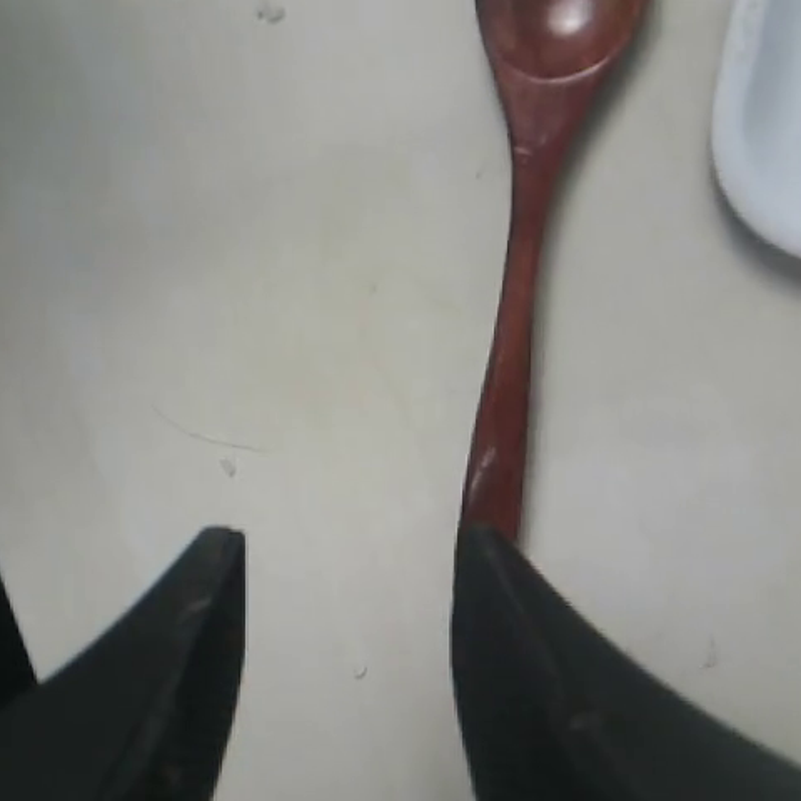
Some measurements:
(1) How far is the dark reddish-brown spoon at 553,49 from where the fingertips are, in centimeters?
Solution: It's 13.1 cm.
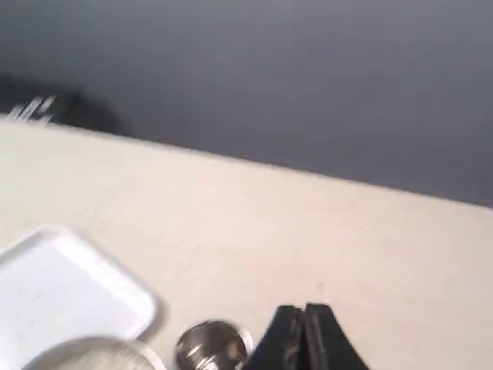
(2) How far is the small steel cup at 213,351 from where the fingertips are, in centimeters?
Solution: It's 32.5 cm.
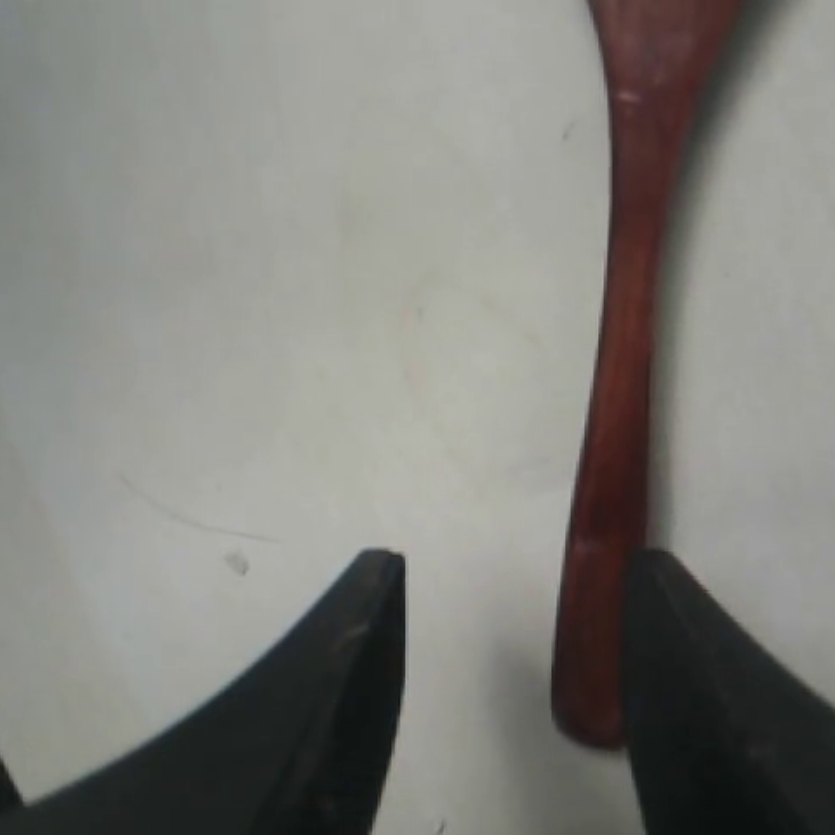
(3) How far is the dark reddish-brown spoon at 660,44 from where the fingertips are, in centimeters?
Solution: It's 8.0 cm.
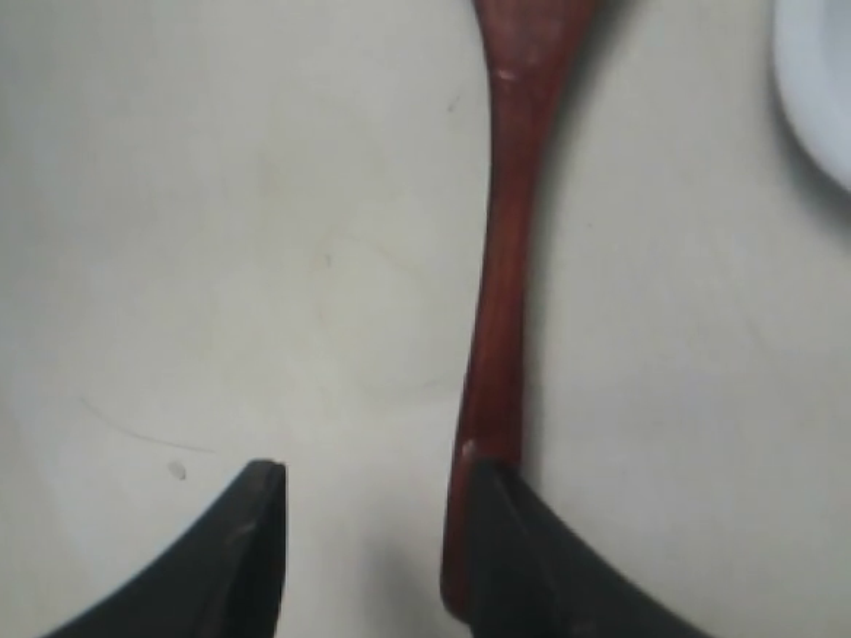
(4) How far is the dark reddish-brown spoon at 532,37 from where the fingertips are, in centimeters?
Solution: It's 8.1 cm.
